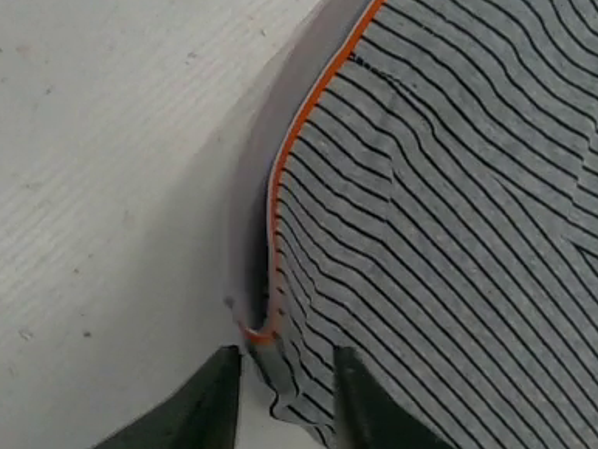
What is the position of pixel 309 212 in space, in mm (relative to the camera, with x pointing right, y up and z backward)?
(3, 4, -202)

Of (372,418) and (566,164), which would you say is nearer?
(372,418)

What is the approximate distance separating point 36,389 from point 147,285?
0.049 metres

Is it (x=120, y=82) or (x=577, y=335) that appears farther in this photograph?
(x=577, y=335)

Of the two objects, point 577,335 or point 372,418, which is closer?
point 372,418

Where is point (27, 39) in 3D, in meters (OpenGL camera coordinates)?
(-0.082, 0.055, -0.187)

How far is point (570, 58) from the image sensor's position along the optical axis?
21.2cm

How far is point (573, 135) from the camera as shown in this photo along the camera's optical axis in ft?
0.703

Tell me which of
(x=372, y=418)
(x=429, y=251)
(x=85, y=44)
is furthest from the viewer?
(x=429, y=251)

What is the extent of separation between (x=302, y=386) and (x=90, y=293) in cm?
7.6

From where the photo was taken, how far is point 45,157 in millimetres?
190

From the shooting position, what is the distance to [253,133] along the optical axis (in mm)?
198

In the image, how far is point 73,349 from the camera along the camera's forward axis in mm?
195

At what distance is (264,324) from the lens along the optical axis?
0.202m

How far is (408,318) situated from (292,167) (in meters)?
0.066

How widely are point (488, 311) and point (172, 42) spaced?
5.57 inches

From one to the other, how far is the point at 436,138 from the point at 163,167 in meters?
0.092

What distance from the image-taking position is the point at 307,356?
204 mm

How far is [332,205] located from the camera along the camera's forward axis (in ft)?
0.667

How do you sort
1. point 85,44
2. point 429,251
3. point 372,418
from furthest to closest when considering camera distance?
point 429,251 → point 85,44 → point 372,418

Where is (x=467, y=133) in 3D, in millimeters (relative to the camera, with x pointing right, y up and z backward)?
(58, 31, -209)

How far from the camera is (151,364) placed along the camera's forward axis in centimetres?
19.9

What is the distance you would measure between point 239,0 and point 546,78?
0.109 m
